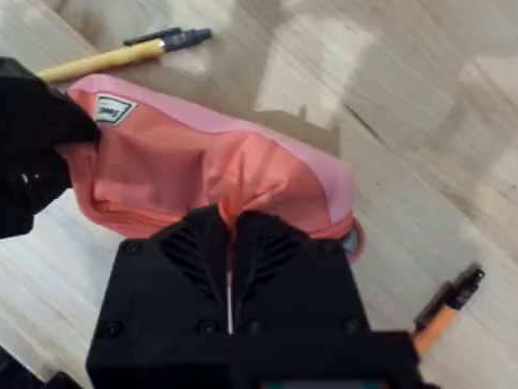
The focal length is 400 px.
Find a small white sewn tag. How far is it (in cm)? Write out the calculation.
Location: (112, 107)
Edge pixels: (96, 107), (128, 112)
Size in pixels = sqrt((128 - 96)^2 + (112 - 107)^2) = 32 px
True size ≈ 2.0 cm
Distance = focal length * true size / size in pixels = 400 * 2.0 / 32 = 25.0 cm
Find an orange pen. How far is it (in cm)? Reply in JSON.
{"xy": [453, 296], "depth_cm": 27.4}
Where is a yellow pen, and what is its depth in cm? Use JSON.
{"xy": [171, 39], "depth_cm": 26.1}
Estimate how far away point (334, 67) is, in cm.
24.9
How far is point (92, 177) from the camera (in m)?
0.23
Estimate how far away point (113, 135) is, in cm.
23.2
